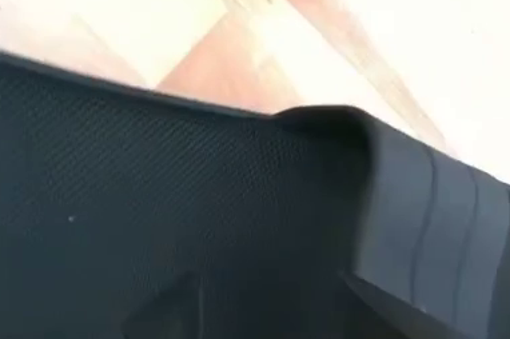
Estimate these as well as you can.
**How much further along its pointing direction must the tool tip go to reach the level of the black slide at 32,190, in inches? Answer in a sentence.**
Moving straight along its axis, the tool tip reaches the level of the black slide at 32,190 after 1.4 inches.

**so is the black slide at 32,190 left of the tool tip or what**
yes

